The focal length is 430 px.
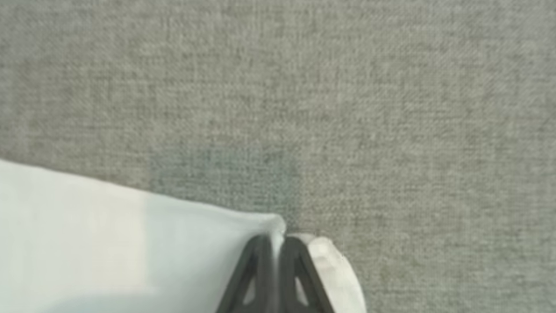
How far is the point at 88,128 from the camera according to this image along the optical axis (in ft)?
0.313

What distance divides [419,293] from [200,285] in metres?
0.052

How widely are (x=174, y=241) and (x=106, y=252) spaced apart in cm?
1.6

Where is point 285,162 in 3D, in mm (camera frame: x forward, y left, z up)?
(99, -2, -2)

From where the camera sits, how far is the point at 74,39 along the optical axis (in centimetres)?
9.8

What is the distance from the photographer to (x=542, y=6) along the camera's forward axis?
0.112 m

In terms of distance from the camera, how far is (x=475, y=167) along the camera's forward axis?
0.344 ft

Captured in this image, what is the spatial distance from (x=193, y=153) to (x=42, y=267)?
0.140 feet

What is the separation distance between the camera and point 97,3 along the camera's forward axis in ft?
0.326

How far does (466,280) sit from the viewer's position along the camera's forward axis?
0.335 ft

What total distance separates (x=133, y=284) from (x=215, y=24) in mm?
62

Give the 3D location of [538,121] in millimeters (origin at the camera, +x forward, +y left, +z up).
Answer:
(108, -63, 8)

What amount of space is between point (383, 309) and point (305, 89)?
55 mm

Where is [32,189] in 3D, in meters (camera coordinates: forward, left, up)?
(0.093, 0.055, -0.007)

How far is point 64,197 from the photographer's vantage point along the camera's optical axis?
0.093m

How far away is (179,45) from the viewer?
0.328 ft

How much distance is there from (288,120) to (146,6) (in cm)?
4.1

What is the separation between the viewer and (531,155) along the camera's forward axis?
4.21 inches
